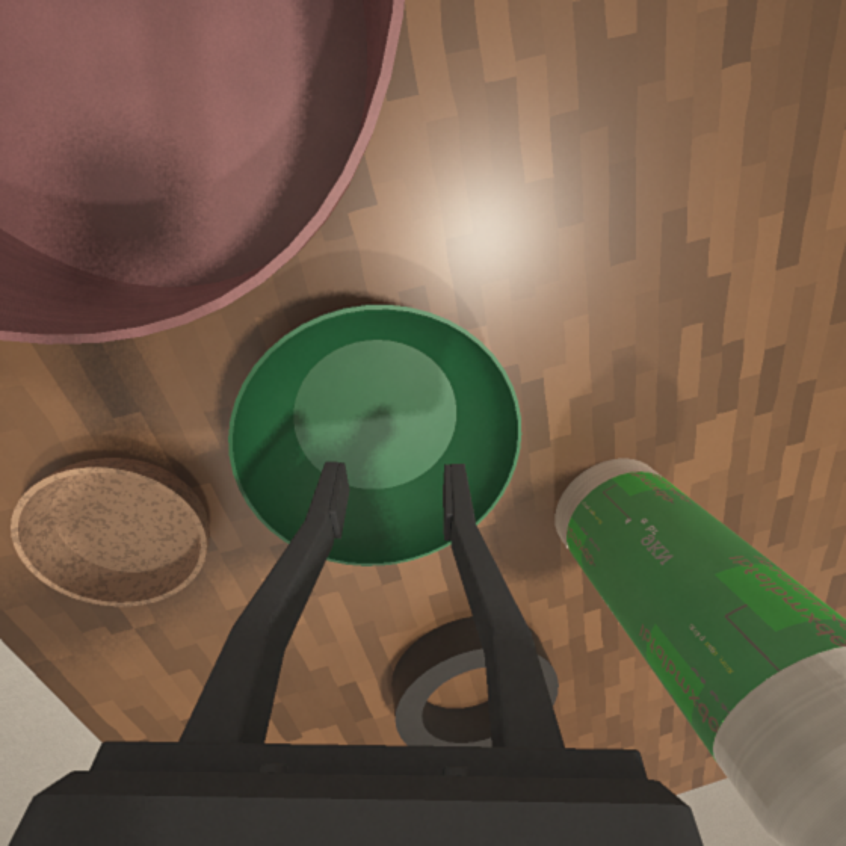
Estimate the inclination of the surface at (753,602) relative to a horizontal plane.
90 degrees.
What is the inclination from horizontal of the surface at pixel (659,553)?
90 degrees.
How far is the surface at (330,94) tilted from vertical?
90 degrees.
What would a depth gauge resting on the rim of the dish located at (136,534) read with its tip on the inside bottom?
1.6 centimeters.
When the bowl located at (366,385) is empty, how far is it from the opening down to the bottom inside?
3.4 centimeters.
